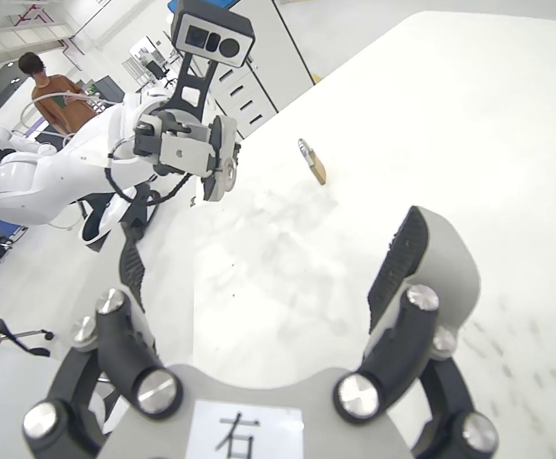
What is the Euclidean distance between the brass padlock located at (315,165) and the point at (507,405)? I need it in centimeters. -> 28.6 centimeters
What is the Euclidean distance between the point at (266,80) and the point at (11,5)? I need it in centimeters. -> 557.8 centimeters
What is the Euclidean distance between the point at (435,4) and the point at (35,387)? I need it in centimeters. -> 346.6 centimeters
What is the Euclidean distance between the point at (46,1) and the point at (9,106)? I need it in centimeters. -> 229.0 centimeters
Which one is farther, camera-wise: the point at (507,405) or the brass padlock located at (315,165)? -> The brass padlock located at (315,165)
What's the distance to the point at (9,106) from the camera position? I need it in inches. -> 165.0 inches
